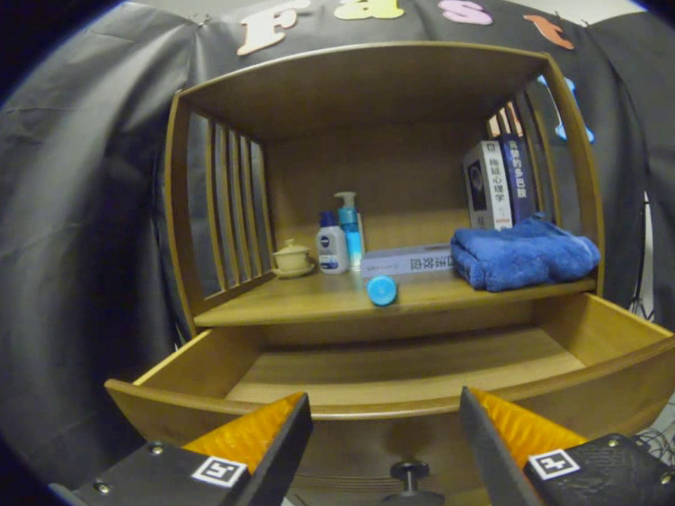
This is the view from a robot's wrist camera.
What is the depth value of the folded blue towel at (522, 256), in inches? 11.1in or so.
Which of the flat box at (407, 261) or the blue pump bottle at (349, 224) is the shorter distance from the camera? the flat box
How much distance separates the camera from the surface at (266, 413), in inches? Looks like 4.4in.
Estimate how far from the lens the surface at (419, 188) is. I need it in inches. It's 26.0in away.
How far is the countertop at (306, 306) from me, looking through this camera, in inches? Depth: 14.1in.
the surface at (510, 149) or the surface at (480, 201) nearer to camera Should be the surface at (510, 149).
